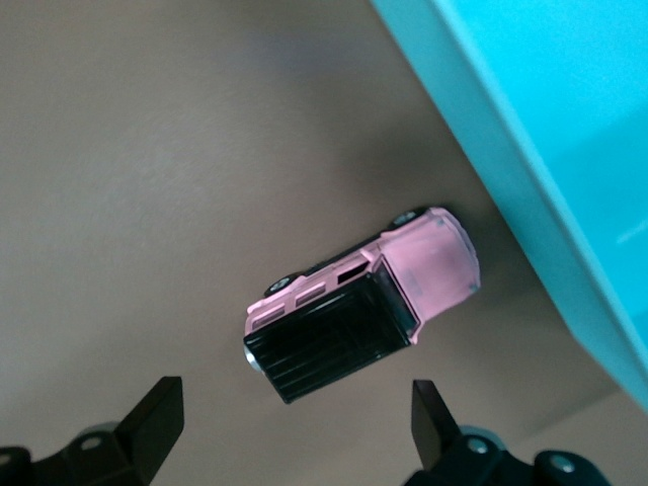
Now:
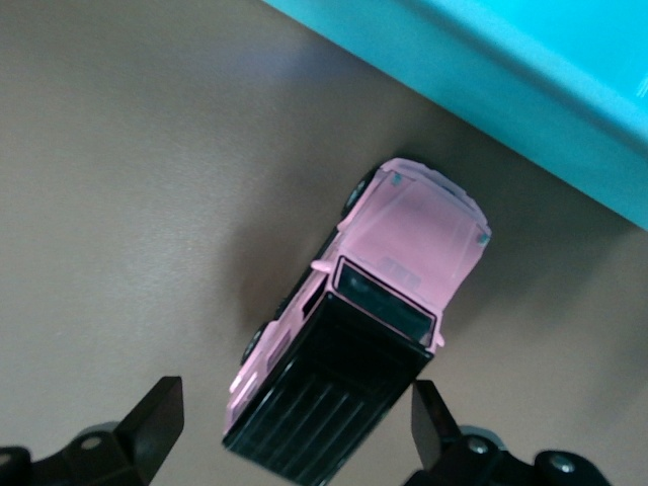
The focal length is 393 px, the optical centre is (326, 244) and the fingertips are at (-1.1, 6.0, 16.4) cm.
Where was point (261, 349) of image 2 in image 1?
[290, 291]
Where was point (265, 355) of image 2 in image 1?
[295, 295]
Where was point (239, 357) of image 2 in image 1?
[261, 291]
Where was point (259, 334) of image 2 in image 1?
[288, 280]
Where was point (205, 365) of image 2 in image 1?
[222, 286]
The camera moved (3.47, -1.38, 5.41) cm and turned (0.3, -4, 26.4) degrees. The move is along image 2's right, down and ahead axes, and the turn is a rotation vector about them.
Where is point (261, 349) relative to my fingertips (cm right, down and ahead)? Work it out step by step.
Match in image 1: (290, 291)
Lens distortion: small
Without the rotation = (290, 291) rotated by (-0.3, 4, -26.4) degrees = (342, 298)
Shift in x = 342 - 261 = 81 px
Pixels from centre = 342 - 326 = 16 px
Depth = (focal length × move right - pixels from centre × move ahead) / shift = (393 × 3.47 - 16 × 5.41) / 81 = (1363.71 - 86.56) / 81 = 1277.15 / 81 = 15.8 cm
Right of the camera = (x - centre x) × depth / focal length = (261 - 326) × 15.8 / 393 = -2.6 cm
Down from the camera = (y - centre y) × depth / focal length = (349 - 244) × 15.8 / 393 = 4.2 cm
Offset = (right, down, depth) - fingertips = (-2.6, 4.2, 15.8) - (-1.1, 6.0, 16.4) = (-1.5, -1.8, -0.6) cm
Between the fingers? no
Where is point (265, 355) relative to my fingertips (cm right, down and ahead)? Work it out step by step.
Match in image 1: (295, 295)
Lens distortion: small
Without the rotation = (295, 295) rotated by (-0.3, 4, -26.4) degrees = (348, 299)
Shift in x = 348 - 265 = 83 px
Pixels from centre = 348 - 326 = 22 px
Depth = (focal length × move right - pixels from centre × move ahead) / shift = (393 × 3.47 - 22 × 5.41) / 83 = (1363.71 - 119.02) / 83 = 1244.69 / 83 = 15.0 cm
Right of the camera = (x - centre x) × depth / focal length = (265 - 326) × 15.0 / 393 = -2.3 cm
Down from the camera = (y - centre y) × depth / focal length = (355 - 244) × 15.0 / 393 = 4.2 cm
Offset = (right, down, depth) - fingertips = (-2.3, 4.2, 15.0) - (-1.1, 6.0, 16.4) = (-1.2, -1.8, -1.4) cm
Between the fingers? no
